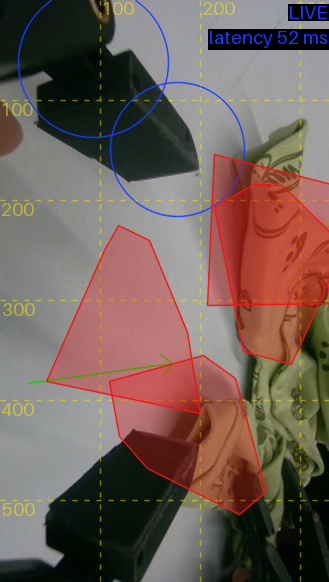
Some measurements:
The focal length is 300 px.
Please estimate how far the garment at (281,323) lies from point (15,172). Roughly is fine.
About 9 inches
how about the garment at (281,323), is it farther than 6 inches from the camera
Yes
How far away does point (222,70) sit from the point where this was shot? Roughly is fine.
About 6 inches
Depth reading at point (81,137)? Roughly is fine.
About 3 inches
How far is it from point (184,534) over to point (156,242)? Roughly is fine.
About 9 inches
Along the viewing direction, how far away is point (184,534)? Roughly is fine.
About 9 inches
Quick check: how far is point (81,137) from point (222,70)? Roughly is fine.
About 5 inches
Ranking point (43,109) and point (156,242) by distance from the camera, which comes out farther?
Point (156,242)
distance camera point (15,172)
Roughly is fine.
About 4 inches
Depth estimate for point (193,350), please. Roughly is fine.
About 7 inches
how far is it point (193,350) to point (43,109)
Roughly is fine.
About 6 inches
